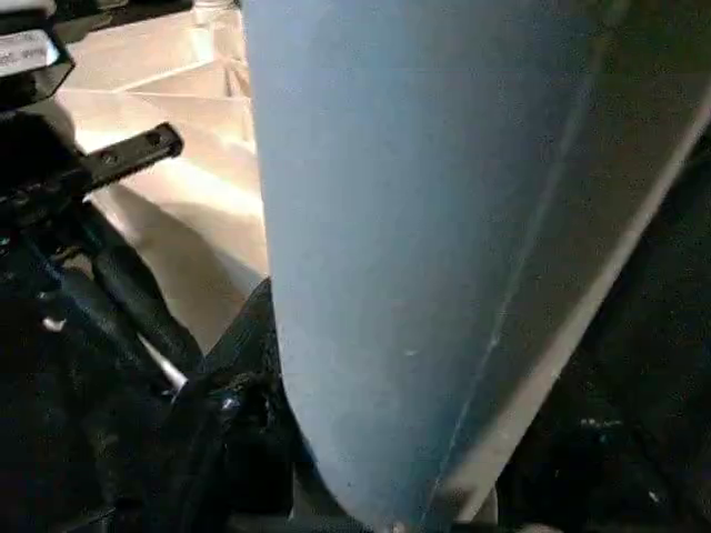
Prompt: What's the distance to the leg located at (423, 257) from the camera position?
A: 4.9 cm
B: 45.2 cm
C: 10.3 cm
D: 21.6 cm
Response: A

Prompt: What's the distance to the spot at (593, 392) from the camera position?
A: 6.8 cm
B: 3.6 cm
C: 12.9 cm
Response: A

Prompt: What's the distance to the spot at (231, 402) from the camera position?
A: 1.1 cm
B: 3.6 cm
C: 2.0 cm
D: 6.7 cm
Response: D

